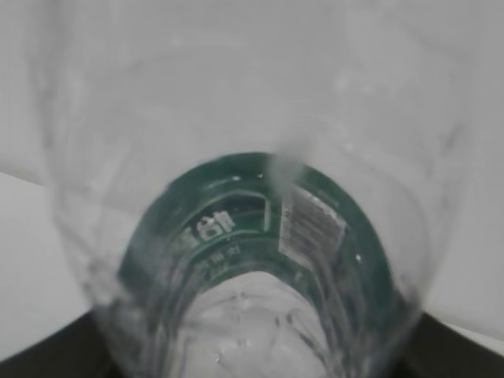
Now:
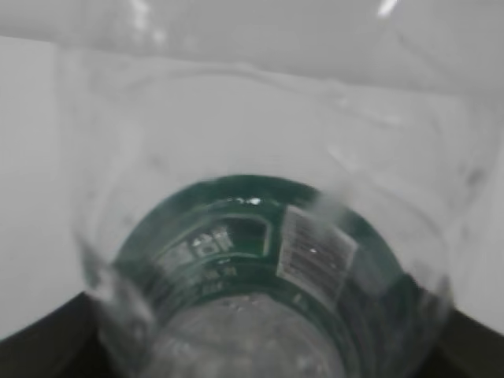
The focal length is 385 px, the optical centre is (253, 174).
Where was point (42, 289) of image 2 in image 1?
out of view
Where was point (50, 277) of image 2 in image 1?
out of view
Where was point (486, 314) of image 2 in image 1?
out of view
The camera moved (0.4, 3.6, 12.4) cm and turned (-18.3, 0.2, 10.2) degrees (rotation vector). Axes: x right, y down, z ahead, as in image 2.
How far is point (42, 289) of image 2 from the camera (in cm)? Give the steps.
In image 1: out of view, so can't triangulate
Depth ≈ 14.8 cm
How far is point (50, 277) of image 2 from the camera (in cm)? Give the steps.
In image 1: out of view, so can't triangulate
Depth ≈ 15.3 cm
